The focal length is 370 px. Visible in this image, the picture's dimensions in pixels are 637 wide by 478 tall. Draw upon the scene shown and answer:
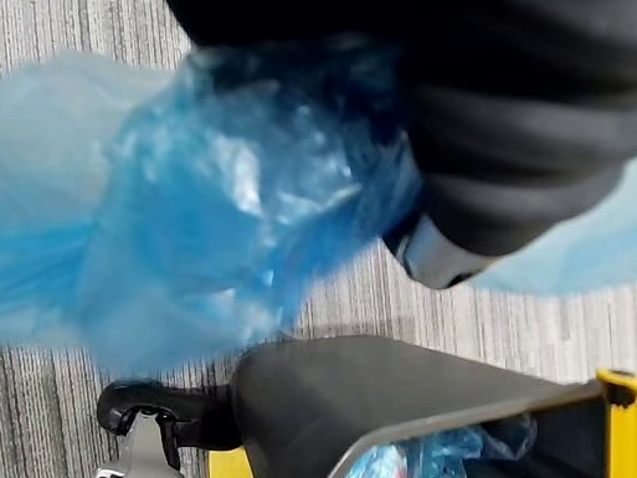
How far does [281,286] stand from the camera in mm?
103

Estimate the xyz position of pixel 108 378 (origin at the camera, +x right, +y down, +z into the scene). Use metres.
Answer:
(-0.304, 0.204, 0.583)

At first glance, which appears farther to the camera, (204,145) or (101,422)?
(101,422)

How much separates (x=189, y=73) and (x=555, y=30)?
72mm

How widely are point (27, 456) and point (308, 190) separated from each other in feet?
2.22

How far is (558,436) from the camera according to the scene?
32.1cm

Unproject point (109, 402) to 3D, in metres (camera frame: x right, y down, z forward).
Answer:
(-0.270, 0.215, 0.520)

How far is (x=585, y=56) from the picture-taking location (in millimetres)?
41

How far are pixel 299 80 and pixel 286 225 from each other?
0.102 feet

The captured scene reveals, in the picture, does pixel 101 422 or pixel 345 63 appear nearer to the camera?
pixel 345 63

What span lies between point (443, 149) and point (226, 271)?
62 mm

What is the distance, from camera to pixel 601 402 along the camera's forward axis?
11.33 inches

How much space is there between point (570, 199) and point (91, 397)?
67.4 centimetres

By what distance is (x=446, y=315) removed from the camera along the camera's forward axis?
0.73 metres

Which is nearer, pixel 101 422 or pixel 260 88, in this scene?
pixel 260 88

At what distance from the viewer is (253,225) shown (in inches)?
3.45

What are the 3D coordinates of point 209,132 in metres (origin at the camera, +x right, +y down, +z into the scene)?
(-0.022, -0.022, 0.082)

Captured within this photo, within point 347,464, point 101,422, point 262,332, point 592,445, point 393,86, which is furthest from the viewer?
point 101,422

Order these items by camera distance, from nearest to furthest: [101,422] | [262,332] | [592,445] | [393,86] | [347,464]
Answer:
1. [393,86]
2. [262,332]
3. [347,464]
4. [592,445]
5. [101,422]

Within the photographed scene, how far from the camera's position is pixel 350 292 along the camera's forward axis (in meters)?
0.68

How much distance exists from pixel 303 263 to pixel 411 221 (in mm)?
31

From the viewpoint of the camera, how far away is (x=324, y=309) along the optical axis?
668 mm

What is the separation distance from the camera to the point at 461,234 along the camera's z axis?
6.9cm
